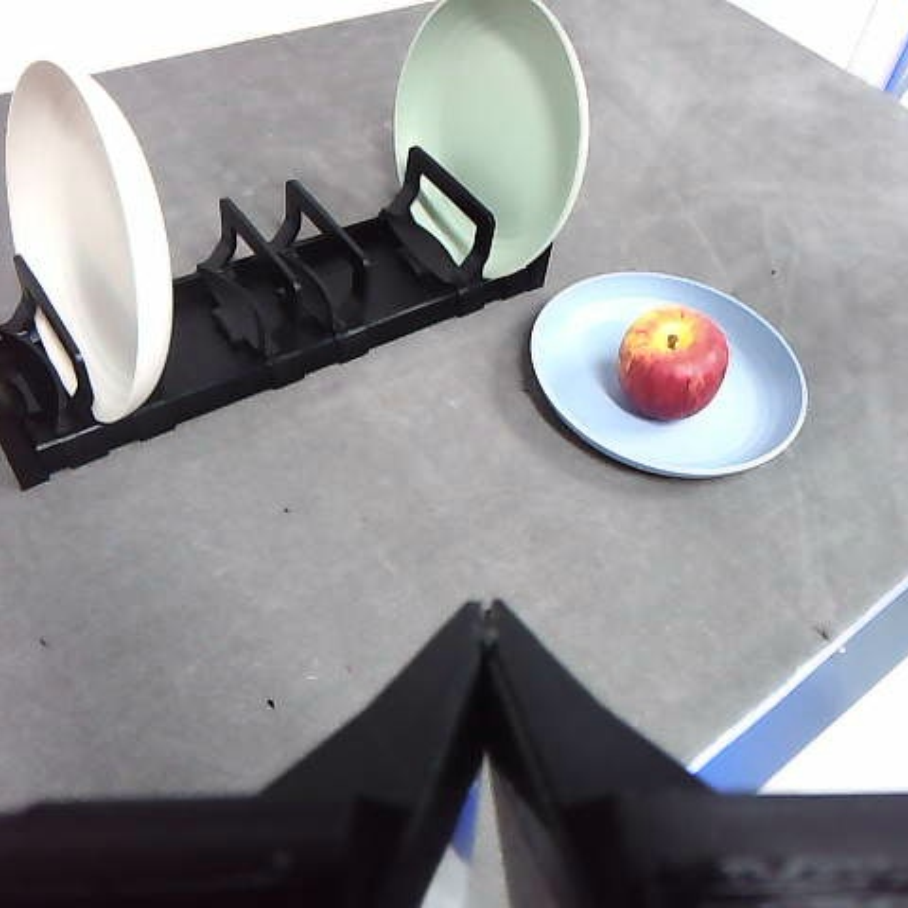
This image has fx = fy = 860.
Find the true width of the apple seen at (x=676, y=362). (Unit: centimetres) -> 7.3 cm
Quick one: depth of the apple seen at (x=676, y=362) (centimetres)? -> 57.0 cm
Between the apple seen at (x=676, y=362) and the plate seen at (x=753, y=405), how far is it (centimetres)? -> 8.8 cm
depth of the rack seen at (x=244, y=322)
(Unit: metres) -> 0.591 m
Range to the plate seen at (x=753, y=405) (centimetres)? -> 62.0 cm
